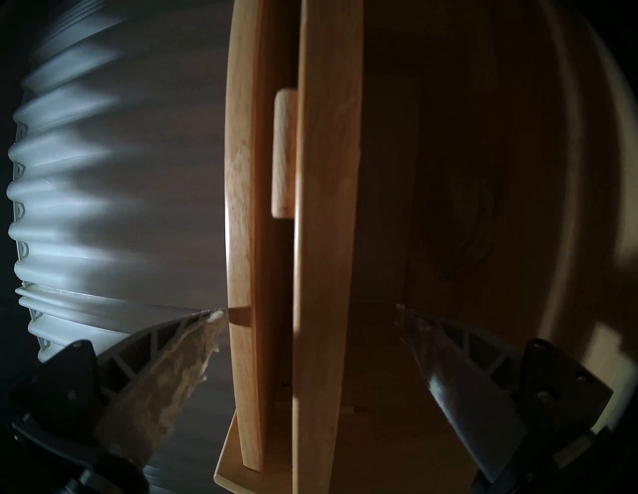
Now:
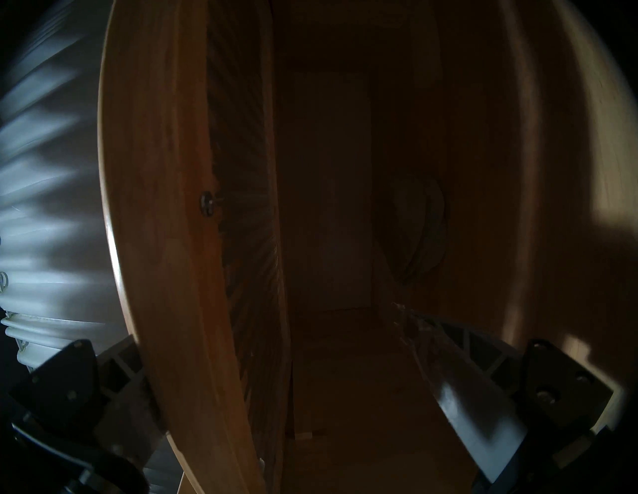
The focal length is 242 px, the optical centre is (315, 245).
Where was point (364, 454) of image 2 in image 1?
[403, 431]
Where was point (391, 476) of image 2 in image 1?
[430, 453]
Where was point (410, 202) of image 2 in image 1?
[464, 197]
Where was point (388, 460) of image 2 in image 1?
[426, 438]
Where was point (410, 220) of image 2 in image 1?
[463, 214]
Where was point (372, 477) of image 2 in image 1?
[412, 452]
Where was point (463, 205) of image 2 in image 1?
[512, 204]
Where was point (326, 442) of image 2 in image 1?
[366, 418]
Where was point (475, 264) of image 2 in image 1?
[520, 258]
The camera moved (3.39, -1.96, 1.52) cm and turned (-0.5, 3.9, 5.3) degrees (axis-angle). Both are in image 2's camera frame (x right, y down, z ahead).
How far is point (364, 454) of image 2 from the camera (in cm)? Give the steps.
Same point in image 1: (403, 431)
Lens distortion: too large to triangulate
Depth by eye ≈ 16.1 cm
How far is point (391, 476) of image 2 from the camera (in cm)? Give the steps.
Same point in image 1: (430, 453)
Lens distortion: too large to triangulate
Depth by eye ≈ 14.0 cm
